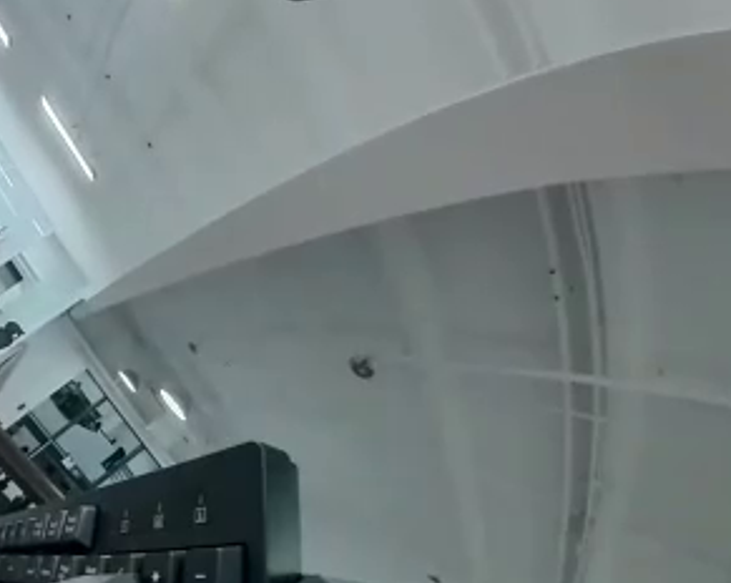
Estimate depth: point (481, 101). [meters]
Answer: 0.843m
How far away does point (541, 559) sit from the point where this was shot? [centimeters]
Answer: 323.9cm
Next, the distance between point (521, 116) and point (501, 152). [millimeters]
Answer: 91mm
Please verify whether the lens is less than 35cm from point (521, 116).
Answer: no
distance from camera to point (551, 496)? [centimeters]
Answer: 296.2cm
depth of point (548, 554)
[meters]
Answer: 3.163m
